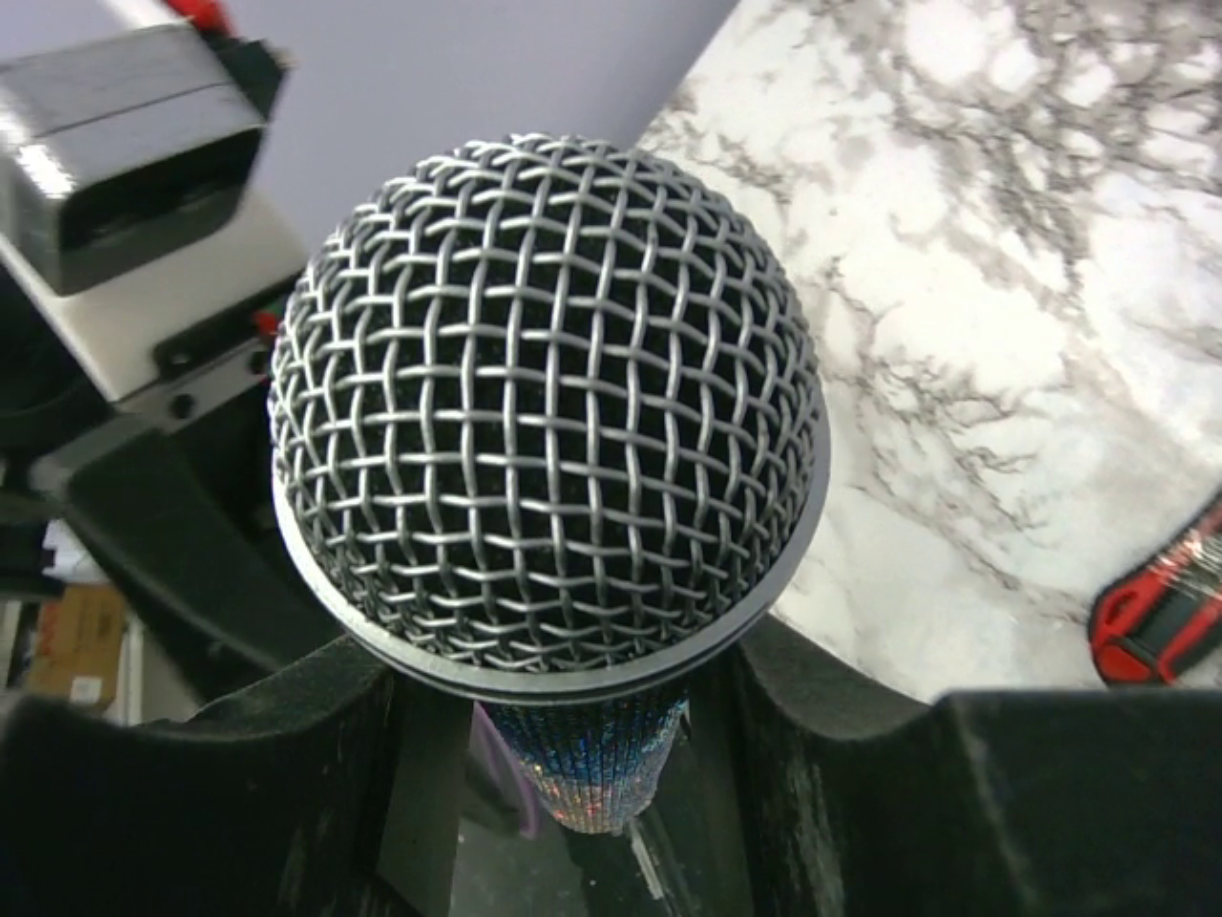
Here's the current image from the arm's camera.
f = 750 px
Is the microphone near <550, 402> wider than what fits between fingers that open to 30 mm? yes
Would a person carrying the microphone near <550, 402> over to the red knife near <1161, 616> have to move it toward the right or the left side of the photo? right
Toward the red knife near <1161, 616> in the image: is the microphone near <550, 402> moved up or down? down
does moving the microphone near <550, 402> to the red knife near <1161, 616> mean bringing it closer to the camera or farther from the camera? farther
